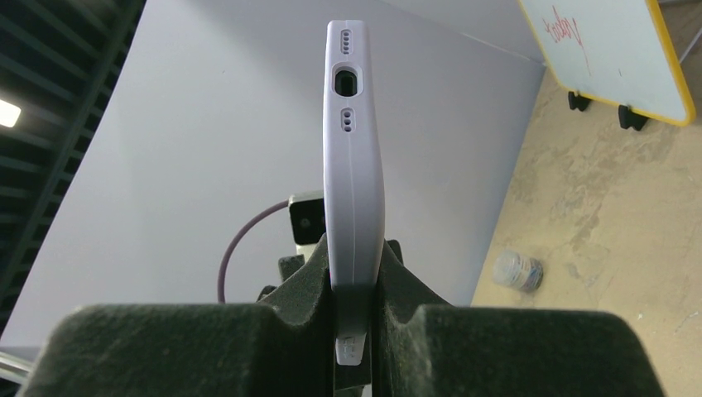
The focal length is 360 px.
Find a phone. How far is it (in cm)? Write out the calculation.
Pixel: (354, 188)
Edges: (323, 194), (383, 191)
Apparent size = √((383 − 323)² + (194 − 191)²) = 60 px
Physical size ≈ 1.3 cm
Distance from the camera = focal length × physical size ÷ apparent size = 360 × 1.3 ÷ 60 = 7.8 cm
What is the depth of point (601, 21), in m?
0.402
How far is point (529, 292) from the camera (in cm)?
57.3
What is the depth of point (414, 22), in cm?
83.4
